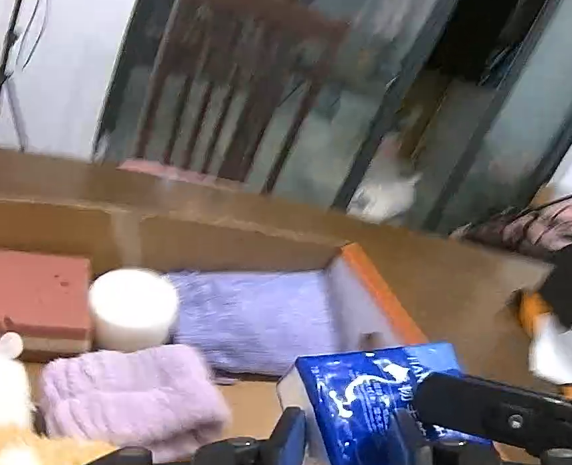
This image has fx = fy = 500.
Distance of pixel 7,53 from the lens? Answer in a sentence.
Pixel 7,53 lies at roughly 134.2cm from the camera.

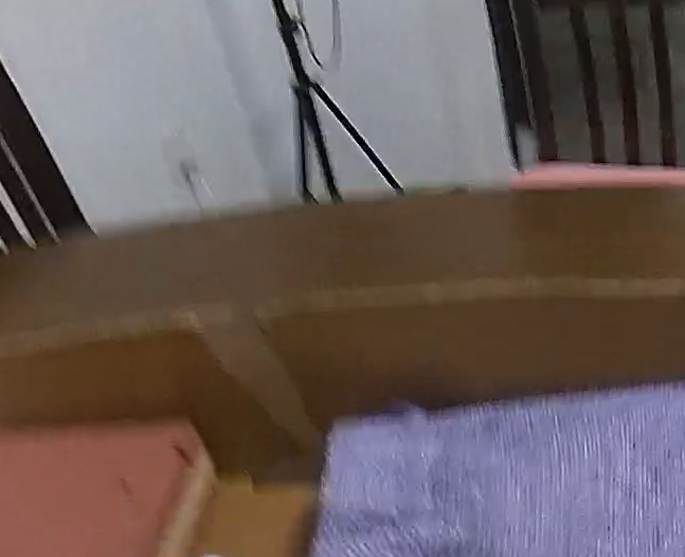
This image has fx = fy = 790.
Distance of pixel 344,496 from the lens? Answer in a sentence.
Pixel 344,496 lies at roughly 20.5cm from the camera.

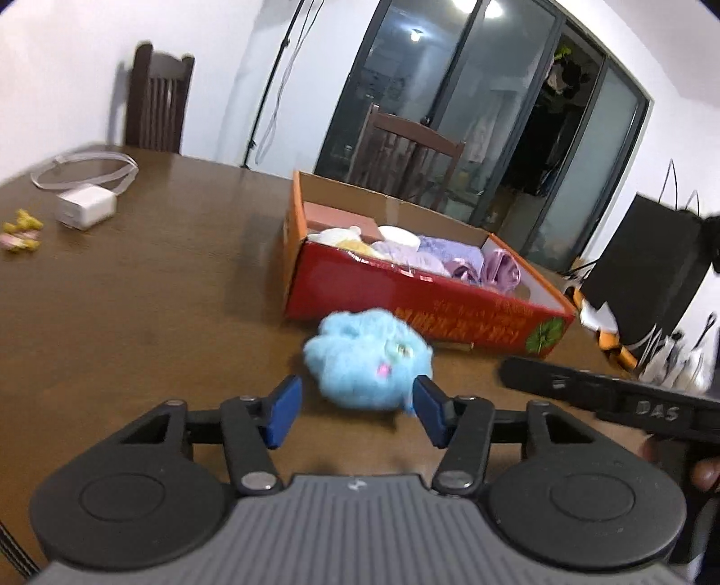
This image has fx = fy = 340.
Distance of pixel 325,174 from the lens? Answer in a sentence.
Pixel 325,174 lies at roughly 198.2cm from the camera.

